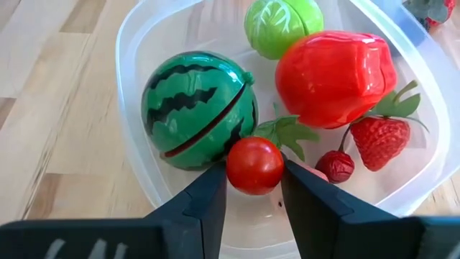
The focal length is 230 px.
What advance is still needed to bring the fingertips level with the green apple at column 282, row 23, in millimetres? Approx. 69 mm.
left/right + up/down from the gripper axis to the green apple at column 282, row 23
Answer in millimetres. Move 20 mm right and 68 mm up.
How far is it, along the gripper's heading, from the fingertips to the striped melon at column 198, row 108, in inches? Around 0.2 in forward.
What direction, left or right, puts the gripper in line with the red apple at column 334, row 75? Looks like right.
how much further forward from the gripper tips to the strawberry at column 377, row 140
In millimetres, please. Estimated 27 mm.
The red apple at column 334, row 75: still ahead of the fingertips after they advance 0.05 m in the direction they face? no
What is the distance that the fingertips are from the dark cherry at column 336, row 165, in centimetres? My estimate: 5.5 cm.
